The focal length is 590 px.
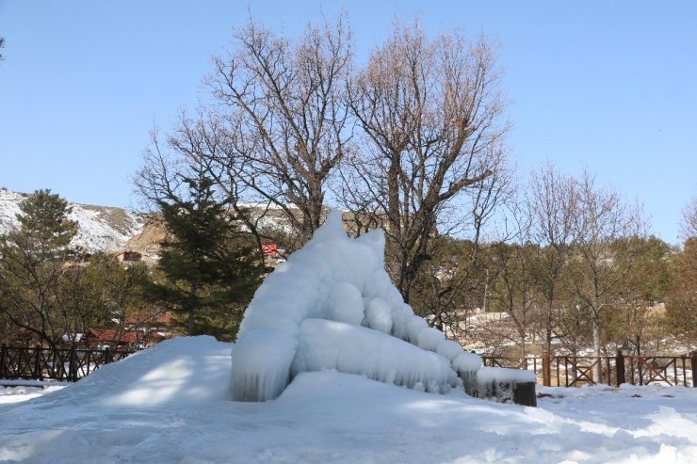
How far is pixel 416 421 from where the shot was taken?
235 inches

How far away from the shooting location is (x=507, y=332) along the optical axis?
36312 millimetres

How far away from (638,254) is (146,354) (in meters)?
28.1

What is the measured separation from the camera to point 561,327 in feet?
95.8

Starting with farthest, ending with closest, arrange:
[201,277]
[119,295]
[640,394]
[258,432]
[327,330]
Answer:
[119,295]
[201,277]
[640,394]
[327,330]
[258,432]

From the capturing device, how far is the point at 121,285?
28516 millimetres

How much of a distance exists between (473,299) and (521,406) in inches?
703

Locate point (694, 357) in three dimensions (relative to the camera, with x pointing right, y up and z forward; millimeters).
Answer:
(10351, -3746, 17547)

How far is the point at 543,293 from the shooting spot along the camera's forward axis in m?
30.7

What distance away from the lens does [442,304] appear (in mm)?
22453

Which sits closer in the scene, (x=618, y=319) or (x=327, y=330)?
(x=327, y=330)

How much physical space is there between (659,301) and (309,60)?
26.6 m

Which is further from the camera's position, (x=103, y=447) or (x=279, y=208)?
(x=279, y=208)

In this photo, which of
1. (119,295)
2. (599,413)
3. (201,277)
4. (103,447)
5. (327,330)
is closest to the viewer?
(103,447)

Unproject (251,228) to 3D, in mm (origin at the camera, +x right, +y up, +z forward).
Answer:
(-3419, 133, 20781)

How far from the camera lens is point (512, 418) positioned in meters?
6.03

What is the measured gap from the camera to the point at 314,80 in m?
20.5

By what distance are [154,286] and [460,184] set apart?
11277 mm

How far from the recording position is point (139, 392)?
683 centimetres

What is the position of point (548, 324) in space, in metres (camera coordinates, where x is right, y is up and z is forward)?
(8.87, -4.09, 26.00)

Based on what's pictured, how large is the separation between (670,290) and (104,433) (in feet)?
102

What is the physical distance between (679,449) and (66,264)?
40.6 meters

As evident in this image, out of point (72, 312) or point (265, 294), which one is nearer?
point (265, 294)
